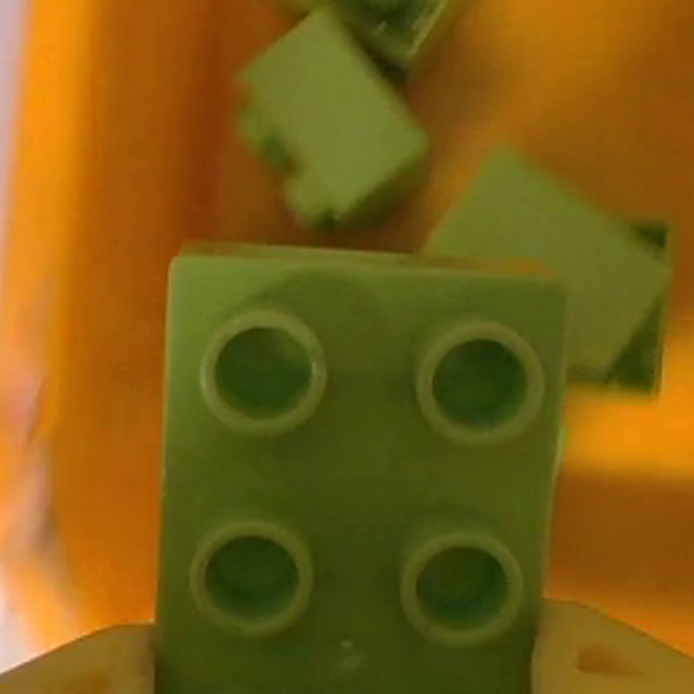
**Question:** How far should the jaws open to grab the light green lego at (324, 118)? Reply in plain English.
**Answer:** About 3.4cm, judging by the image.

**Question:** Which sits in front relative to the camera, the light green lego at (324, 118) or the green brick at (367, 404)? Reply in plain English.
**Answer:** That would be the green brick.

